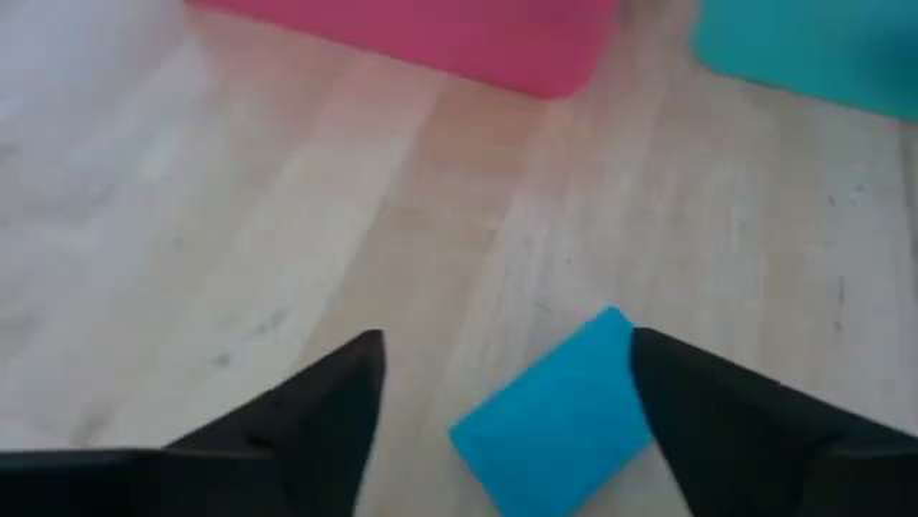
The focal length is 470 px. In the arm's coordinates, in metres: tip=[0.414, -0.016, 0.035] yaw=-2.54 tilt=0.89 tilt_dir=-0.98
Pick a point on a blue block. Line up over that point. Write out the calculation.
Blue block: pixel (558, 418)
Where the gripper would land: (495, 387)
Gap right in the picture ≈ 0.018 m
Gap up in the picture ≈ -0.010 m
Picture right, in the arm's axes = (cos(yaw), sin(yaw)) = (cos(-2.54), sin(-2.54)) = (-0.824, -0.566)
Picture up, in the arm's axes = (-sin(yaw), cos(yaw)) = (0.566, -0.824)
Move = gap right * picture right + gap up * picture up = 0.018 * (-0.824, -0.566) + (-0.010) * (0.566, -0.824) = (-0.020, -0.002) m
Target = tip + move = (0.414, -0.016) + (-0.020, -0.002) = (0.394, -0.018) m
Distance to move = sqrt((-0.020)^2 + (-0.002)^2) = 0.02010 m
Lined up before moving (within 0.02 m)? 0.02010 >= 0.02, so no
